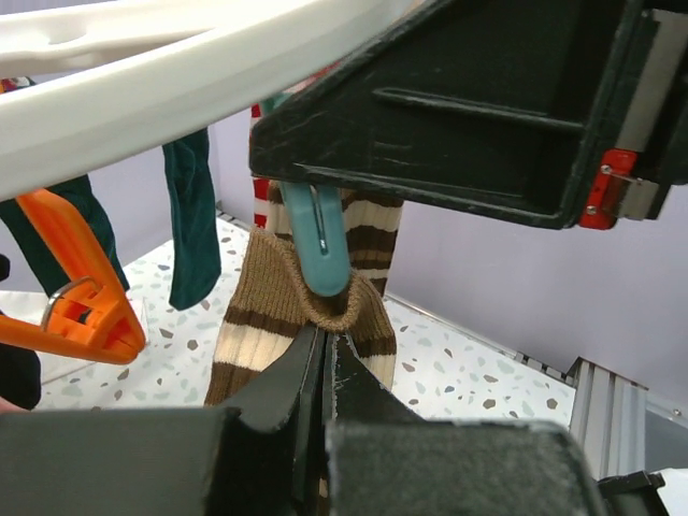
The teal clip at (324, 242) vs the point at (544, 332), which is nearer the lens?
the teal clip at (324, 242)
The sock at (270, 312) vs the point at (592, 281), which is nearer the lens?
the sock at (270, 312)
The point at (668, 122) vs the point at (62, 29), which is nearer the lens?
the point at (668, 122)
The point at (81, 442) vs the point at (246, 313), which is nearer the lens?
the point at (81, 442)
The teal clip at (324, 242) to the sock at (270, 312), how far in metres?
0.034 m
